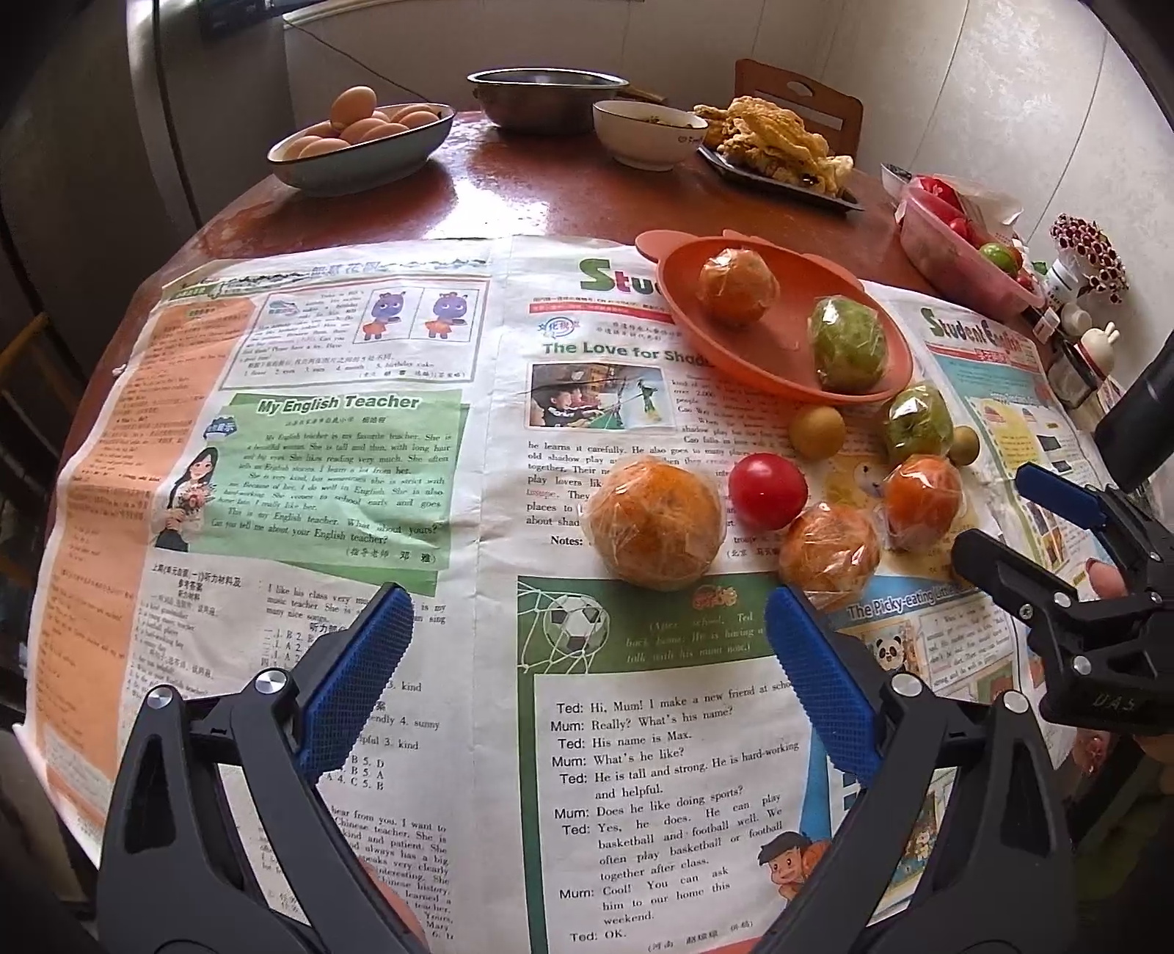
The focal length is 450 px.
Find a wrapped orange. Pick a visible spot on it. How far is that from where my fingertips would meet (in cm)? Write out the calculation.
Where the fingertips would meet: pixel (585, 587), depth ≈ 13.1 cm
Wrapped orange: pixel (655, 522), depth ≈ 12.8 cm
Ahead = object depth − fingertip depth = 12.8 − 13.1 = -0.3 cm
Right of the fingertips ≈ 2.0 cm
Down from the fingertips ≈ -2.0 cm
Distance = √(ahead² + right² + down²) = √((-0.3)² + 2.0² + (-2.0)²) = 2.8 cm
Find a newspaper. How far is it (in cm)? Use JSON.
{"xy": [331, 456], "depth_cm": 16.4}
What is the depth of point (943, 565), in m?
0.166
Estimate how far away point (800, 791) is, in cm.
11.2
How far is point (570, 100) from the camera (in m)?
0.358
